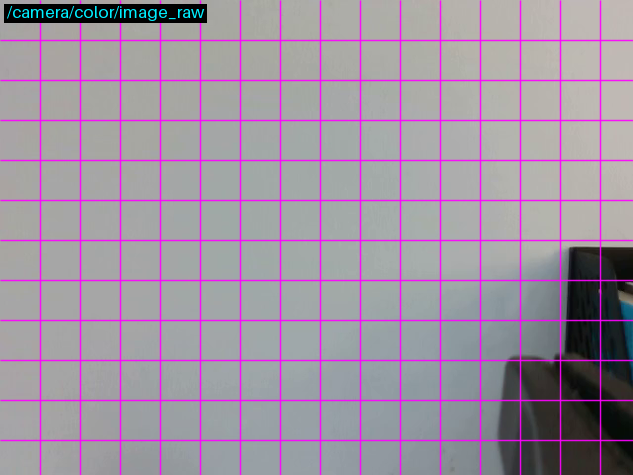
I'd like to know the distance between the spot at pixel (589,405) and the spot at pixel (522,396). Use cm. about 1.0 cm
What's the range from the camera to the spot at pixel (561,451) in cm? about 7.7 cm
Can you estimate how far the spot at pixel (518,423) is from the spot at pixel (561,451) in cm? about 2.6 cm
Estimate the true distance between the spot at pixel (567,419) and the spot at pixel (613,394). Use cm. about 1.3 cm
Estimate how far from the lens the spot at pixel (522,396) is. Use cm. about 9.9 cm
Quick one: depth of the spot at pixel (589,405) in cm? about 9.3 cm
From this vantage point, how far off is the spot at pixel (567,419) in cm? about 8.5 cm
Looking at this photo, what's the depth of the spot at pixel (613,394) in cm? about 9.2 cm
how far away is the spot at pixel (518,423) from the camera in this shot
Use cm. about 10.3 cm
